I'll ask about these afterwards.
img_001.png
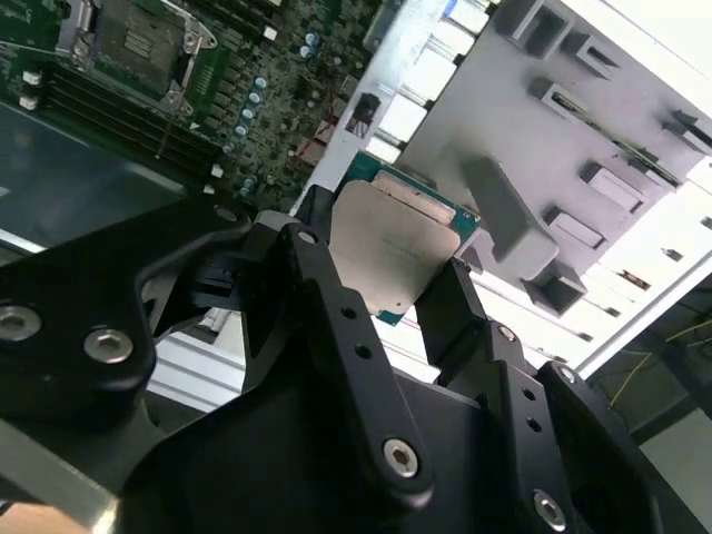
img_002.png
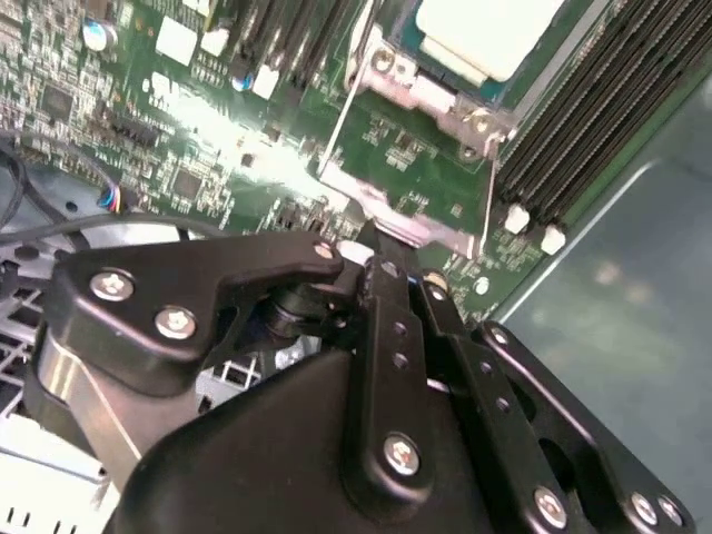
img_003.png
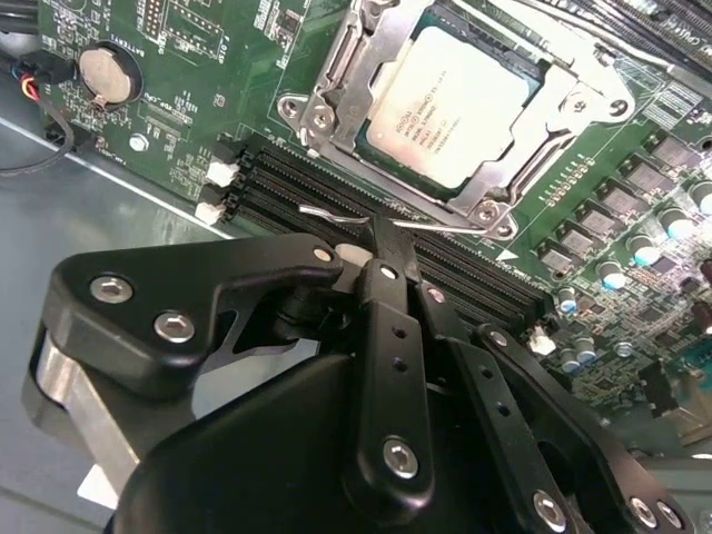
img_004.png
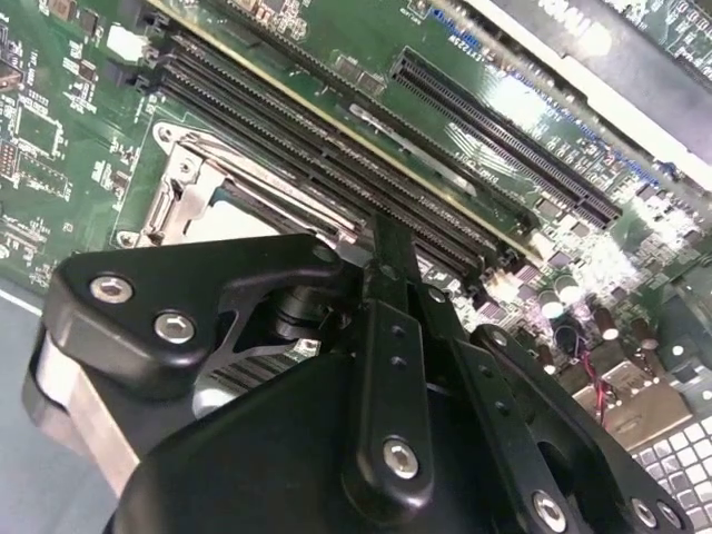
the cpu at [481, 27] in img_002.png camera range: 16 cm
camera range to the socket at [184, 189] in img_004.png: 17 cm
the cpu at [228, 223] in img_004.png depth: 17 cm
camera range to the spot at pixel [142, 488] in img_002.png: 5 cm
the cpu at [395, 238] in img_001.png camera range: 15 cm
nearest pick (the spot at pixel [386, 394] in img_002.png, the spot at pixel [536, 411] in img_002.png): the spot at pixel [386, 394] in img_002.png
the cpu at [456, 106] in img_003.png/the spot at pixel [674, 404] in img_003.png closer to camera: the cpu at [456, 106] in img_003.png
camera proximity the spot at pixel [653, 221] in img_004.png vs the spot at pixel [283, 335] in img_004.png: the spot at pixel [283, 335] in img_004.png
